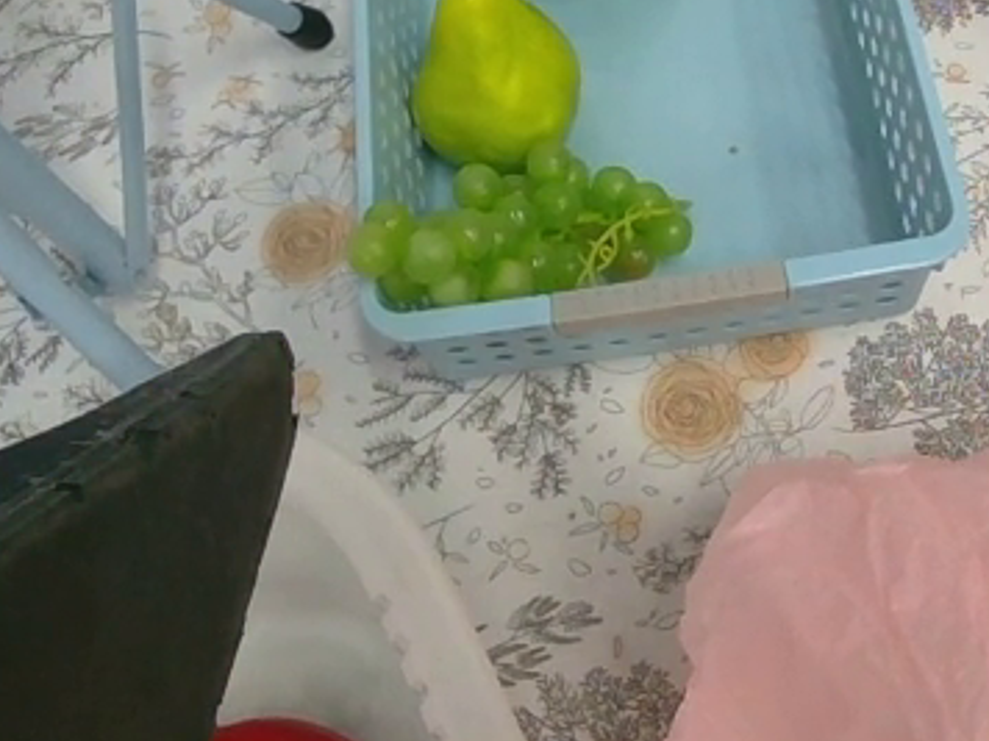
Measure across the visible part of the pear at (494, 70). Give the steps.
Physical size ≈ 6.2 cm
Endpoints: (426, 50), (575, 94)
Size in pixels = √((575 − 426)² + (94 − 50)²) = 155 px
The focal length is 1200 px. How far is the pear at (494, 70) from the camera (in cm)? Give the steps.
Distance = focal length × physical size ÷ size in pixels = 1200 × 6.2 ÷ 155 = 48.0 cm
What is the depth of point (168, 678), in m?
0.112
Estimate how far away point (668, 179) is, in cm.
51.0
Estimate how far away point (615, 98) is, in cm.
53.1
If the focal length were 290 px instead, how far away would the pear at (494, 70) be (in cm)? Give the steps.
Distance = focal length × physical size ÷ size in pixels = 290 × 6.2 ÷ 155 = 11.6 cm
